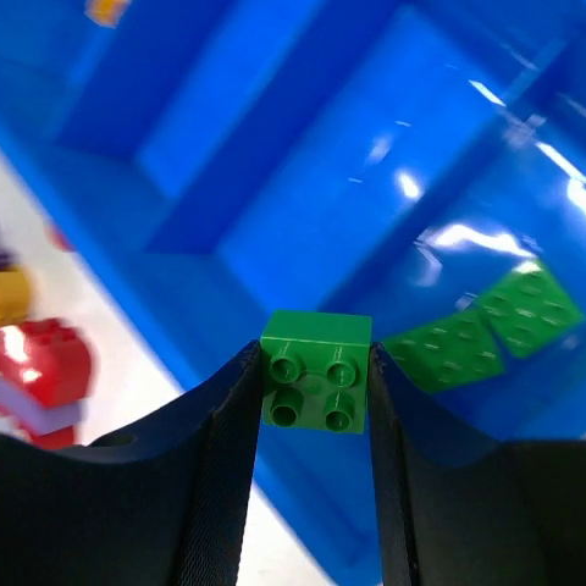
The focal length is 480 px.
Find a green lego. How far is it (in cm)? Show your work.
Position in the image: (315, 353)
Endpoints: (310, 427), (318, 313)
Apparent size = √((318 − 310)² + (427 − 313)²) = 114 px
Actual size ≈ 3.5 cm
Depth = focal length × actual size ÷ apparent size = 480 × 3.5 ÷ 114 = 14.7 cm
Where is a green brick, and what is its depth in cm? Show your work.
Position in the image: (451, 353)
Endpoints: (432, 323), (455, 386)
Apparent size = √((455 − 432)² + (386 − 323)²) = 67 px
Actual size ≈ 3.0 cm
Depth = focal length × actual size ÷ apparent size = 480 × 3.0 ÷ 67 = 21.5 cm
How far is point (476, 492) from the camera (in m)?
0.044
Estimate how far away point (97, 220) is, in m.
0.220
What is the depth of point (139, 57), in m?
0.247
